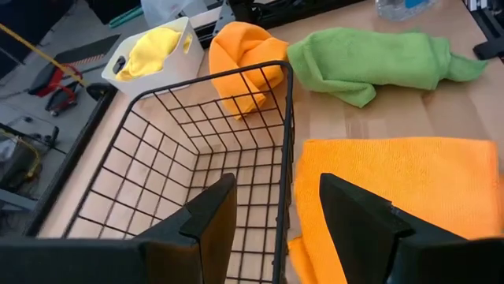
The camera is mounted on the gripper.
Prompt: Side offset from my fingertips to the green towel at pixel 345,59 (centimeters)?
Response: Right: 10.7 cm.

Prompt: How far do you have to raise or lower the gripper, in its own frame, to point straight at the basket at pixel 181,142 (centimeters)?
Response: Down: 9.4 cm.

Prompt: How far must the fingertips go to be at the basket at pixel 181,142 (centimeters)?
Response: Approximately 36.7 cm.

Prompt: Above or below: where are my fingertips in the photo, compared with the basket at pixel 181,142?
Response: Below.

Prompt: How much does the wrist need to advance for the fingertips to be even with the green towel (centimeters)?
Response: Approximately 25.2 cm.

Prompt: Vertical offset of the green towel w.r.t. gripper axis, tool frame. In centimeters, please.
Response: Up: 4.7 cm.

